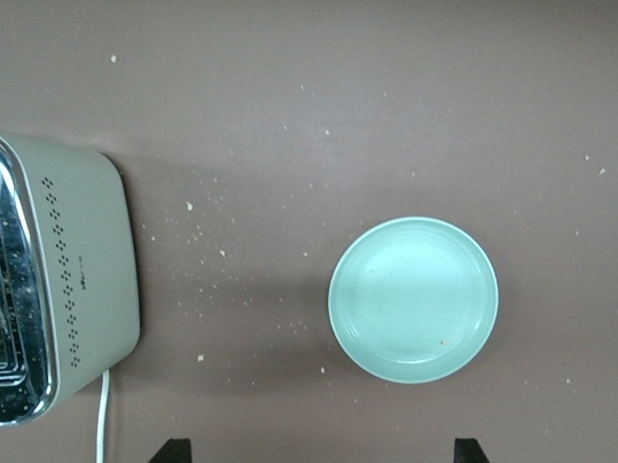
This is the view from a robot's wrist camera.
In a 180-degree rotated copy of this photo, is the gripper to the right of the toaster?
No.
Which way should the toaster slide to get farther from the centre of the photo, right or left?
Left.
